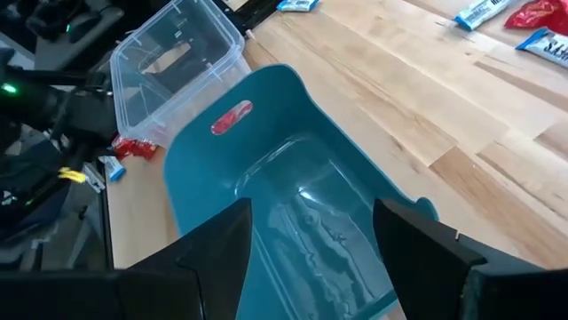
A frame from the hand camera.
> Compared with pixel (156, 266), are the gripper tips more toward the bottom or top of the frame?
top
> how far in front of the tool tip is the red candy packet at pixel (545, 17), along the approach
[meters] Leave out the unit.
0.276
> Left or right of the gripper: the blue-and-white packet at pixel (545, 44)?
right
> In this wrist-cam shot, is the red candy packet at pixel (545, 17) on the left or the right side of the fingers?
right
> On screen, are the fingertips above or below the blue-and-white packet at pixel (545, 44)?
below
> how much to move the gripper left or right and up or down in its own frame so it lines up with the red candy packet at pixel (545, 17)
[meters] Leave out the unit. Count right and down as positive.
(0.287, -0.094)
